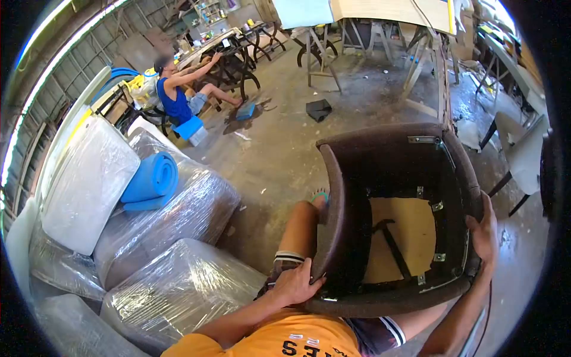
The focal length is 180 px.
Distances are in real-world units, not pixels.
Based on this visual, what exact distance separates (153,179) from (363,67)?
2594 millimetres

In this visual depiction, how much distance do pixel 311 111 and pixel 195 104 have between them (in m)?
1.171

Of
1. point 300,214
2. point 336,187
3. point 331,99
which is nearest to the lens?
point 336,187

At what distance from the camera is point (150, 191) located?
31.68 inches

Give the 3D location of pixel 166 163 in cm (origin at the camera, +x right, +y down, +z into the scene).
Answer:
(-61.6, -6.6, 88.1)

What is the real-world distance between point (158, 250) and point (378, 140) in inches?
43.77

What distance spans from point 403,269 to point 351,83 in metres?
1.796

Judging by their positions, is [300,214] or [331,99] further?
[331,99]

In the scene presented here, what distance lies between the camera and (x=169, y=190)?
2.875 ft

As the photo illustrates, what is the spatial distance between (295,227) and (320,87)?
1.657 meters

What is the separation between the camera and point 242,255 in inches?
42.47

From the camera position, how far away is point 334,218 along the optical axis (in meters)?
0.437

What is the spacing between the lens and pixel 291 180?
49.76 inches

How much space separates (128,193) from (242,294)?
2.686 feet

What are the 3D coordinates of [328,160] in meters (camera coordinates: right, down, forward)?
(0.157, -0.045, 0.547)

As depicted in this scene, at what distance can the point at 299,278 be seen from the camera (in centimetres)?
37.5

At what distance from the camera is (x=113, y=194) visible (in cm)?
67.0

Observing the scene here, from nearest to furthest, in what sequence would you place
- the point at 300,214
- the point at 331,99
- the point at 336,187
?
the point at 336,187 → the point at 300,214 → the point at 331,99

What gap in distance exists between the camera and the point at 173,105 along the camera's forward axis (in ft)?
5.002

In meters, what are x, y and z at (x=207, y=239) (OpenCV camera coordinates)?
(-0.460, 0.423, 1.097)

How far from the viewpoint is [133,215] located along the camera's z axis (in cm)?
76.2
